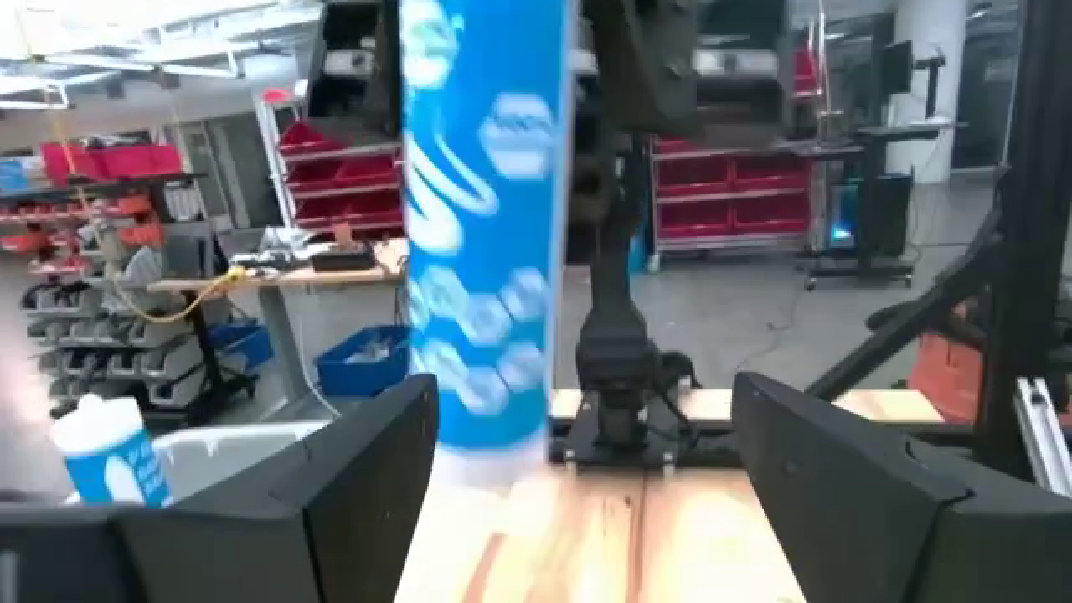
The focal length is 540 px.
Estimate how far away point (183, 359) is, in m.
2.71
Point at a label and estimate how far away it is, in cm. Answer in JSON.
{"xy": [486, 49], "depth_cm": 13.0}
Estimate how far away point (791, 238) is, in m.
4.10
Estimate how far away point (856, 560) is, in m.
0.07
